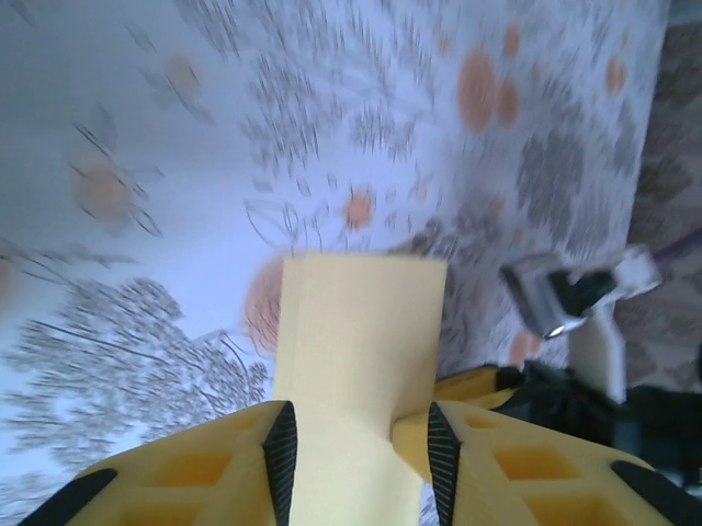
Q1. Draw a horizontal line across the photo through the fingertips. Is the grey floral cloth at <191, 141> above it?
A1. Yes.

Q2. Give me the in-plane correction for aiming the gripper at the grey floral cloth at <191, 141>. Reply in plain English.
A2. Move 5.3 centimetres to the left and 4.8 centimetres up to align with the grey floral cloth at <191, 141>.

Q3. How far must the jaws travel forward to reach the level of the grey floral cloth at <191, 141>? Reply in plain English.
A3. I'd say 6.7 centimetres.

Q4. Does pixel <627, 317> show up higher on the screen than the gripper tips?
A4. Yes.

